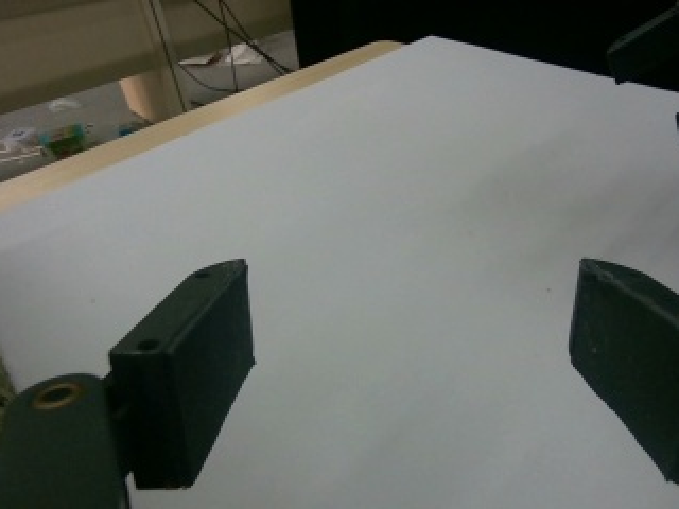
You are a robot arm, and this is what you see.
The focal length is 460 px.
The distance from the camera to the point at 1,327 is 29 centimeters.
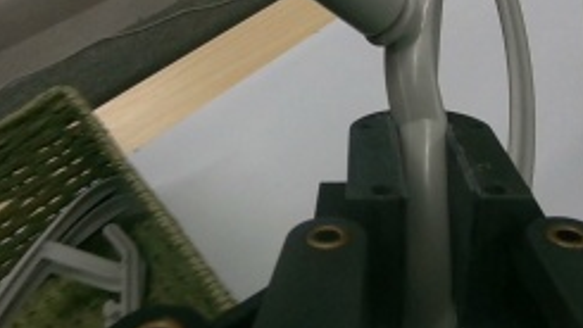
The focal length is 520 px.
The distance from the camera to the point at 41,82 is 156 centimeters.
